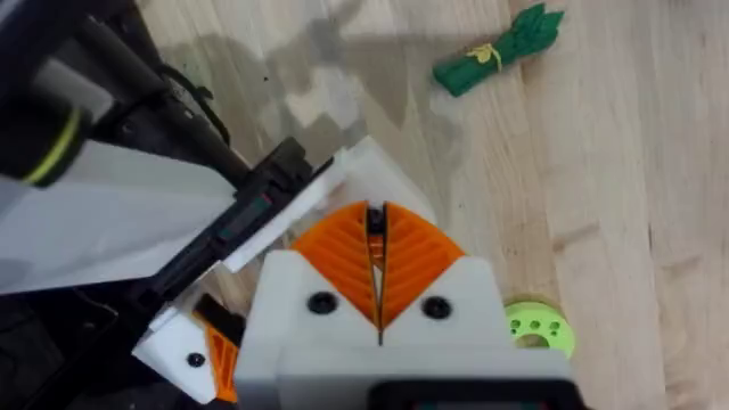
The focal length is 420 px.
**Depth reading at pixel (573, 133)?**
~365 mm

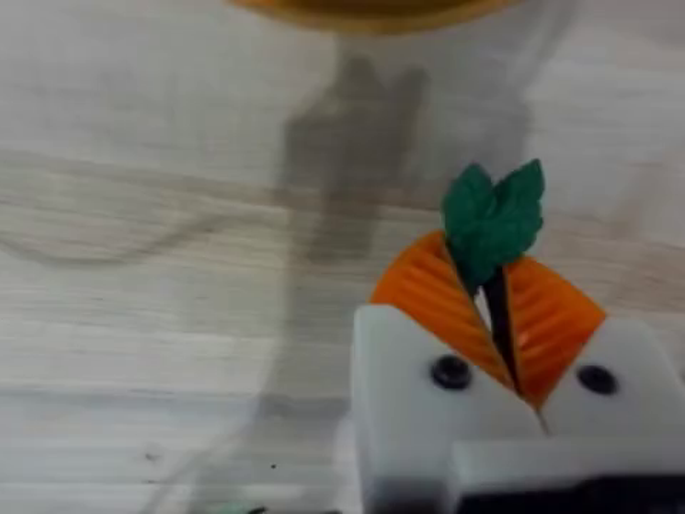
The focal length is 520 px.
**Depth reading at pixel (635, 240)?**
~276 mm

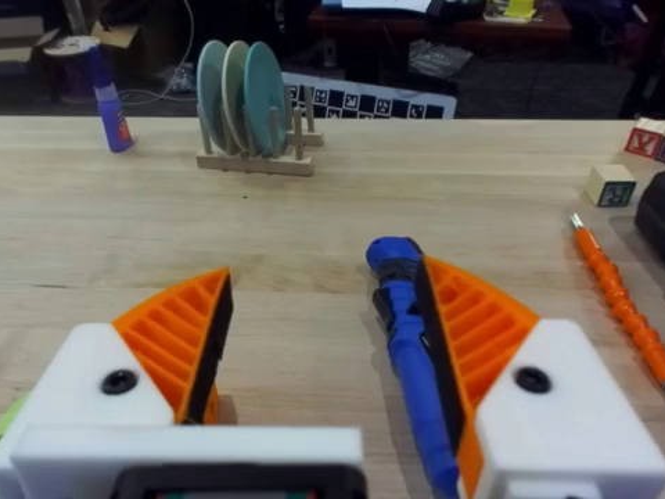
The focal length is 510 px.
**Depth reading at the blue screwdriver at (409, 345)?**
~315 mm

